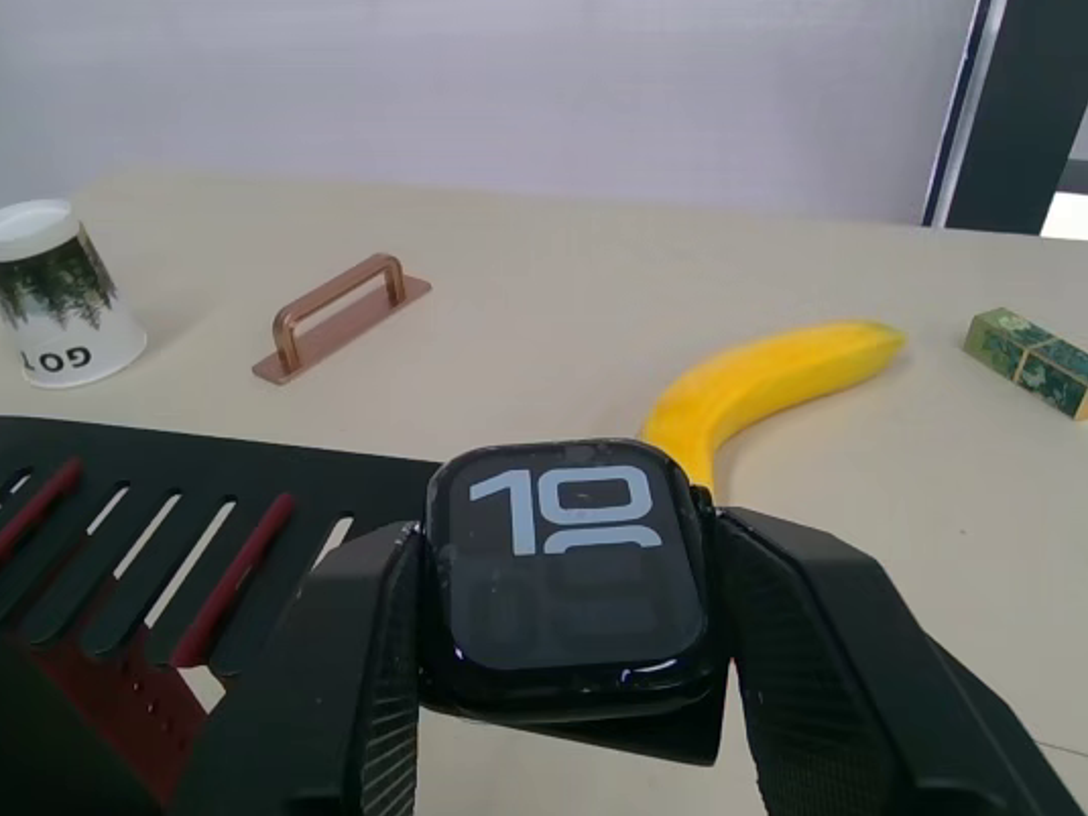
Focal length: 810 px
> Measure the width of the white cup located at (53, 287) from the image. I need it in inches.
2.6 inches
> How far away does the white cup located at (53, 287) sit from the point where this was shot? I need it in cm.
45.7 centimeters
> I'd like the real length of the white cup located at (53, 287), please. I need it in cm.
11.1 centimeters
